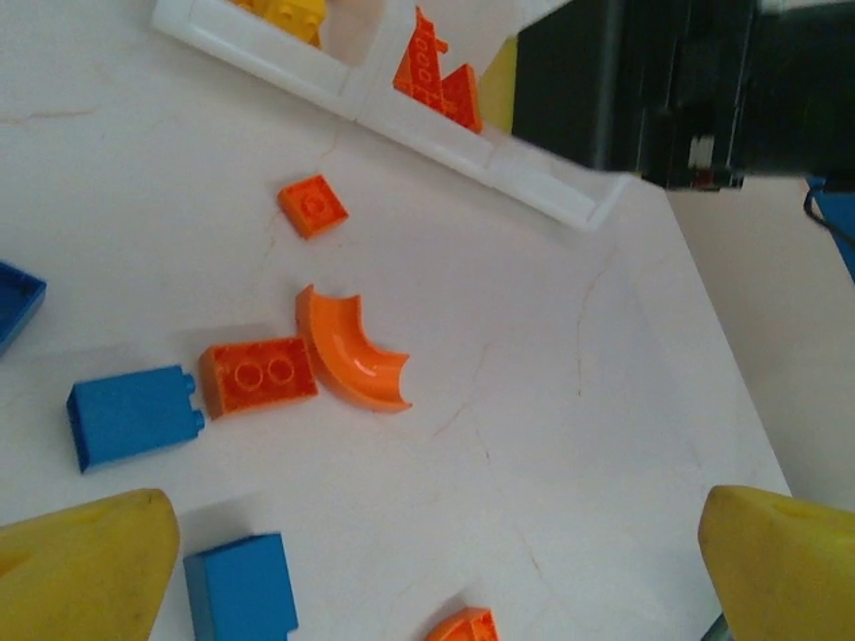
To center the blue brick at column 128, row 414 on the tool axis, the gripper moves 4.6 in to the left and 1.8 in down.
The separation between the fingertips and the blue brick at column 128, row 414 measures 6.2 in.
